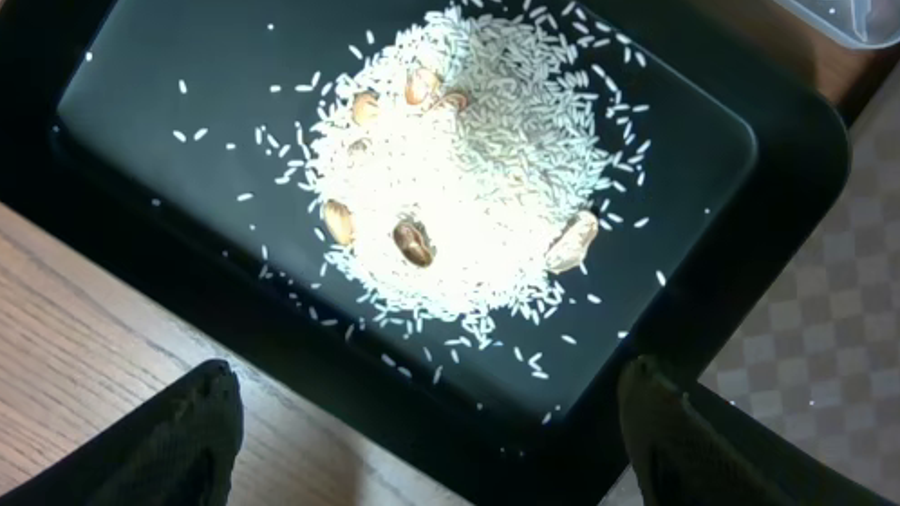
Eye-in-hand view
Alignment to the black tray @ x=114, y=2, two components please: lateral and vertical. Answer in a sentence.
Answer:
Go 4.8 inches to the left and 1.4 inches up.
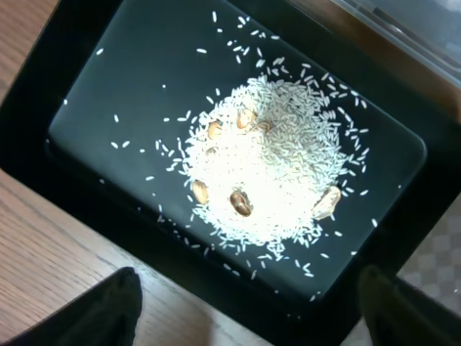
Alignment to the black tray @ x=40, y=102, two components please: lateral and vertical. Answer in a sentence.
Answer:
Go 5.6 inches to the left and 0.7 inches up.
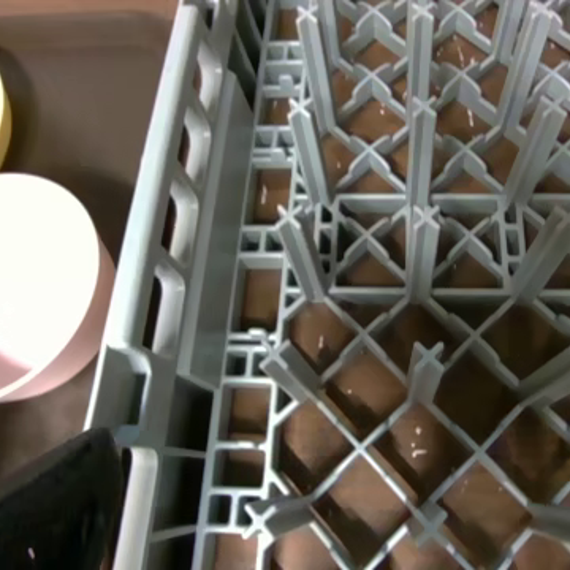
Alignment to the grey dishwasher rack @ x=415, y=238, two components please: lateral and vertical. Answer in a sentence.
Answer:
Go 0.8 inches to the right and 0.1 inches up.
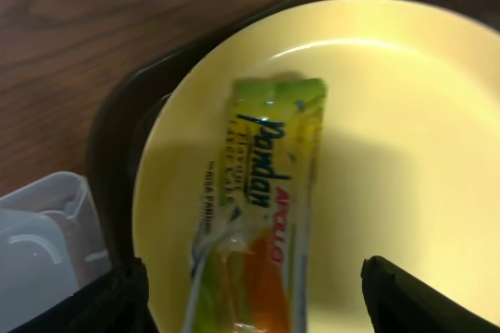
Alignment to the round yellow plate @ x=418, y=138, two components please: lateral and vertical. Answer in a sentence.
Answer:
Go 3.0 inches to the right and 0.9 inches up.
